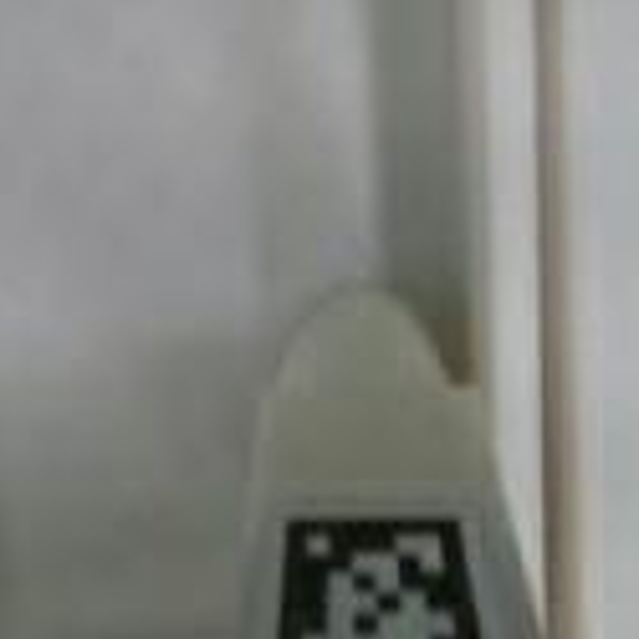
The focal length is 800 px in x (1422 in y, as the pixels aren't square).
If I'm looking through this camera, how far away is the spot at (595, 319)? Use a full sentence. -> The camera sees the spot at (595, 319) at a depth of 109 millimetres.
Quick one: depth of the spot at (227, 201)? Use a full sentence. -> Relative to the camera, the spot at (227, 201) sits at a depth of 134 millimetres.
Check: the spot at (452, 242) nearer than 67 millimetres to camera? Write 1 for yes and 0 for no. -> 0
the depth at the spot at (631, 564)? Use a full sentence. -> The camera sees the spot at (631, 564) at a depth of 116 millimetres.
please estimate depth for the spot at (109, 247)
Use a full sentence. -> The spot at (109, 247) is at a depth of 136 millimetres.
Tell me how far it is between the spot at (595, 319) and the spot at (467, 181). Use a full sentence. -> The actual distance between the spot at (595, 319) and the spot at (467, 181) is close to 26 millimetres.
